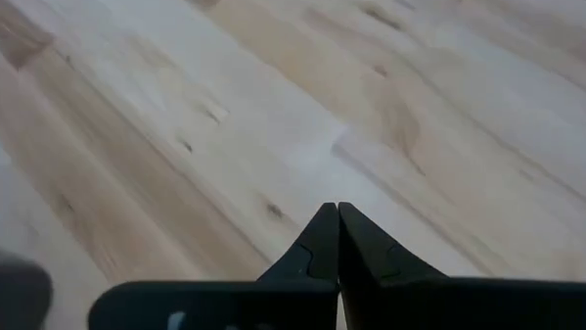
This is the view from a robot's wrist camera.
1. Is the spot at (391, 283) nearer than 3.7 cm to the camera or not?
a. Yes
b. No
b. No
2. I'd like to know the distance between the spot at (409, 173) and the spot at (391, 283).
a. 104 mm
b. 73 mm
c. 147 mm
c. 147 mm
